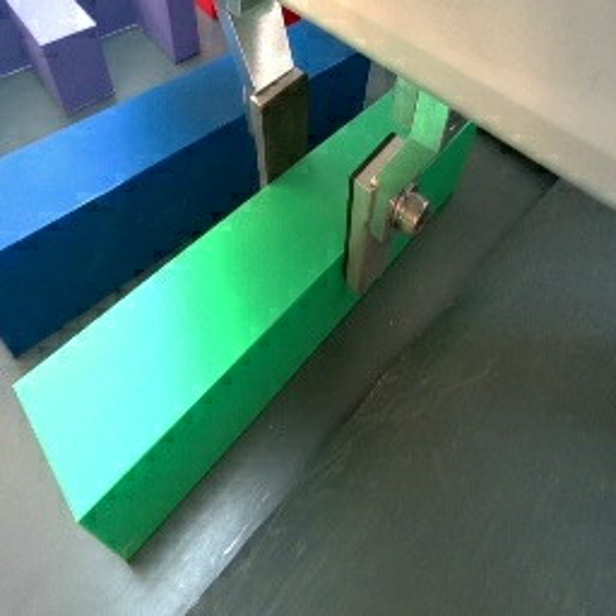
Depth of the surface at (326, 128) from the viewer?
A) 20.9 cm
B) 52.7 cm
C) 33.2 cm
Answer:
A) 20.9 cm
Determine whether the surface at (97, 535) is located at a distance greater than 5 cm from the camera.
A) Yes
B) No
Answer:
A) Yes
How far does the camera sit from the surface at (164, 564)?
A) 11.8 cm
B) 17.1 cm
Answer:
A) 11.8 cm
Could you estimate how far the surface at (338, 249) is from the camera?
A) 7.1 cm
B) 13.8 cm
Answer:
B) 13.8 cm
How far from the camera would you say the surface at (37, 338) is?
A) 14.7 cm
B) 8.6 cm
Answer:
A) 14.7 cm
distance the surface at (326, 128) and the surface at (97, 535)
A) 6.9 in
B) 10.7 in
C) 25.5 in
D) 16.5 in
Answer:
A) 6.9 in
